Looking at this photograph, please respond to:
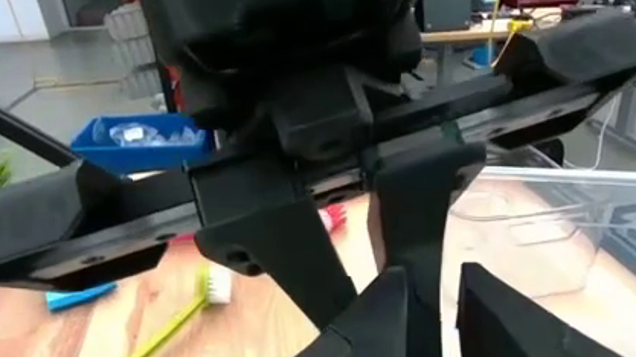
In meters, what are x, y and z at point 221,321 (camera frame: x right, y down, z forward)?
(-0.089, 0.135, 0.474)

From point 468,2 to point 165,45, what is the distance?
233.6 centimetres

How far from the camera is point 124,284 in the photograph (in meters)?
0.541

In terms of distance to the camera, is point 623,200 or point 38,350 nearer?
point 623,200

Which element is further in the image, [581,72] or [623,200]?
[623,200]

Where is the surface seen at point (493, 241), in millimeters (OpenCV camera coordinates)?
(152, 55, 411)

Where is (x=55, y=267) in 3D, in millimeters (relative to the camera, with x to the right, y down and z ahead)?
(-65, 23, 131)

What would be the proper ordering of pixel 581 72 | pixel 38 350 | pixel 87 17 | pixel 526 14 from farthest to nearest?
pixel 87 17 > pixel 526 14 > pixel 38 350 > pixel 581 72

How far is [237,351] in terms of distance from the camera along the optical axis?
1.431 feet

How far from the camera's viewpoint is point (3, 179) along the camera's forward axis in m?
0.571

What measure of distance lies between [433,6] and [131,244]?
2.257m

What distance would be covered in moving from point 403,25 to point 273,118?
0.041m

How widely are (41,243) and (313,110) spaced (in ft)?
0.230

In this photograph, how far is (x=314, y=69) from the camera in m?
0.128

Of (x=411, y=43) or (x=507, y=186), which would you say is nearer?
(x=411, y=43)

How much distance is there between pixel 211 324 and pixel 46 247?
1.223 feet

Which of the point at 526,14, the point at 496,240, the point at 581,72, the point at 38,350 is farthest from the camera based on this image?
the point at 526,14

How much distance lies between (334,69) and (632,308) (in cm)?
44.5

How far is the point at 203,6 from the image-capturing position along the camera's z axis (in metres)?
0.091

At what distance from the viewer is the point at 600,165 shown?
8.299 ft

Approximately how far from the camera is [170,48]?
0.100 meters

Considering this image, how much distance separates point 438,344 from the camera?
0.409ft

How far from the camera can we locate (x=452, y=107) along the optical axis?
0.436 feet
